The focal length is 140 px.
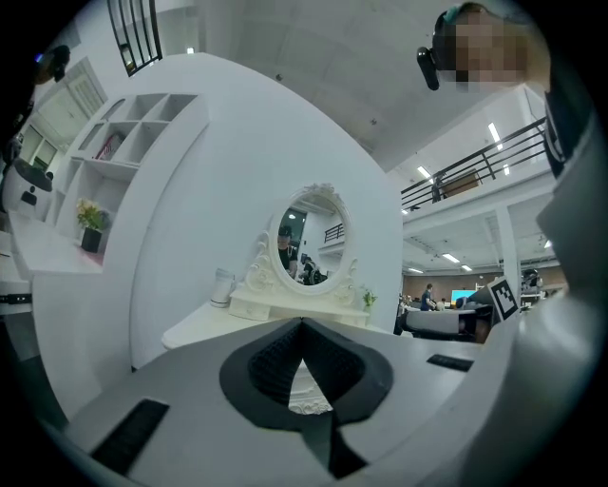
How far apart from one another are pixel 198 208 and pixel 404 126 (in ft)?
16.846

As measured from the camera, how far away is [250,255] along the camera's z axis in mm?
766

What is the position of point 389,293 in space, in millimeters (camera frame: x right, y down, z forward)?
(703, 408, 1026)

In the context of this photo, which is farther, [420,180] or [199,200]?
[420,180]

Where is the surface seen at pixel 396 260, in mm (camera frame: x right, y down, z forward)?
(816, 147, 1121)

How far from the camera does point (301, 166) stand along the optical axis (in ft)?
3.151

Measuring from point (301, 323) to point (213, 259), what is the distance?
2.523 feet

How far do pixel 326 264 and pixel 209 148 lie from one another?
3.657ft

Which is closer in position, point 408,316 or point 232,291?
point 408,316

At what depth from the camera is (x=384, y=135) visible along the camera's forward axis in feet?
11.318

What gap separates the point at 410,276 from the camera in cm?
536.3

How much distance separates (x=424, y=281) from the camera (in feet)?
15.975

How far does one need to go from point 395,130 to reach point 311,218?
15.425ft

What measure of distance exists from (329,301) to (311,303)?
0.391 feet

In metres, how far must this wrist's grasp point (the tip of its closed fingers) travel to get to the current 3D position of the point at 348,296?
0.824

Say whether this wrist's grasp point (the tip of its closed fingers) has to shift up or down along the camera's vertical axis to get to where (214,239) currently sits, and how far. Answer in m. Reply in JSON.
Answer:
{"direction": "up", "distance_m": 0.076}

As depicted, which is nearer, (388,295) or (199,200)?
(199,200)

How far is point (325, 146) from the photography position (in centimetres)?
107.4

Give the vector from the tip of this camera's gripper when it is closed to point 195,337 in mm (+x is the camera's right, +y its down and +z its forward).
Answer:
(-318, 216, 198)

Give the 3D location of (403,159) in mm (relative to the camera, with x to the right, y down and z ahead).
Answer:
(3085, -2601, 3523)

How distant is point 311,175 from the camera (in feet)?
3.194

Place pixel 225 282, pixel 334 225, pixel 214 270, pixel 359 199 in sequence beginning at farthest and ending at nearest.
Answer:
pixel 359 199, pixel 334 225, pixel 214 270, pixel 225 282

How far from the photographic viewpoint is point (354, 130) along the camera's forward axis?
11.880 ft

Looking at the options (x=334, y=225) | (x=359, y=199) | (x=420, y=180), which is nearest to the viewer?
(x=334, y=225)

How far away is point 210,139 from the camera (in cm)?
77.7

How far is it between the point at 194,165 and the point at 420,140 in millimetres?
5133

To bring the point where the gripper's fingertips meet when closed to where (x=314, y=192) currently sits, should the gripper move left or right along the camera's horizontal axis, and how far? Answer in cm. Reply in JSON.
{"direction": "right", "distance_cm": 6.5}
